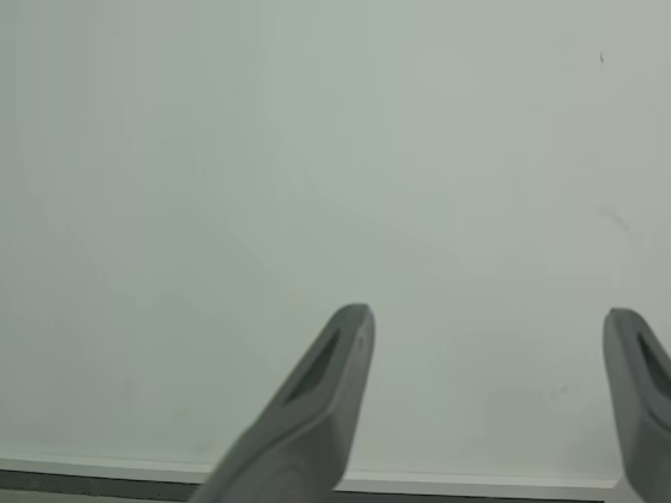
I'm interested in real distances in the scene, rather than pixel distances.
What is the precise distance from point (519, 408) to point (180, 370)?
442 millimetres

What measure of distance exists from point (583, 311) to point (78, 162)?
23.37 inches

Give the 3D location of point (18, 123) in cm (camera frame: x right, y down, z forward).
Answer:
(-34.4, -14.1, 76.4)

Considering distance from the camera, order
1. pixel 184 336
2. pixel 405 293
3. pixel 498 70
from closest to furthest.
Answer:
pixel 498 70 → pixel 405 293 → pixel 184 336

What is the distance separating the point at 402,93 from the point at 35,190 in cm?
45.9

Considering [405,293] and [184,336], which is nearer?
[405,293]

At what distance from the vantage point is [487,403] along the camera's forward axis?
701mm

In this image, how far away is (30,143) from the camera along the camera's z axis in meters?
0.770

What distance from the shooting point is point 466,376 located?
27.40 inches

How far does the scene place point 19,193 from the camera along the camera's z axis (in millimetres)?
802

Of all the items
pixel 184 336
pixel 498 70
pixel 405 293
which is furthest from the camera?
pixel 184 336

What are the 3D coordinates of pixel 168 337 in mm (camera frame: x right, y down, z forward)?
(-207, 112, 817)

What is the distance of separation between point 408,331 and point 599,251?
24.4 cm

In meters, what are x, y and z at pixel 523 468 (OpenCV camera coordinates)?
(0.237, 0.285, 0.721)

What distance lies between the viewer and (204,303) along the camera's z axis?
77.7 cm

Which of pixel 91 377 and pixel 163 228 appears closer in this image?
pixel 163 228

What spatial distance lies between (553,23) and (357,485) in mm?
626

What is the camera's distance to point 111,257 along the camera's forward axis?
31.27 inches

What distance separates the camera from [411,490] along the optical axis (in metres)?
0.775

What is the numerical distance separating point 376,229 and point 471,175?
0.124 meters

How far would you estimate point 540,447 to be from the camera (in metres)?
0.699

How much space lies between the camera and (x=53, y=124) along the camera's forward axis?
2.457ft
